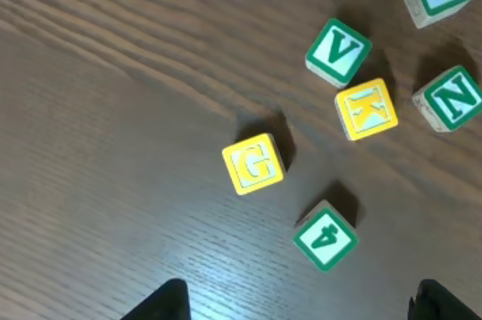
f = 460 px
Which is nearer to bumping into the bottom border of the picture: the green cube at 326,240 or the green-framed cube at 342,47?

the green cube

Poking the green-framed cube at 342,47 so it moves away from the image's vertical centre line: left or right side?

left

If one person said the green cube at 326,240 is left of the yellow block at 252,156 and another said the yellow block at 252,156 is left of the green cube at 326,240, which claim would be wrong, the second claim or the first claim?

the first claim

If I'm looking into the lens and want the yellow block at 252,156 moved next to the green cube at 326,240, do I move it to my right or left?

left

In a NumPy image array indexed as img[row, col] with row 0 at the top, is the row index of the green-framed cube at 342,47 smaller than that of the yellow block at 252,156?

yes

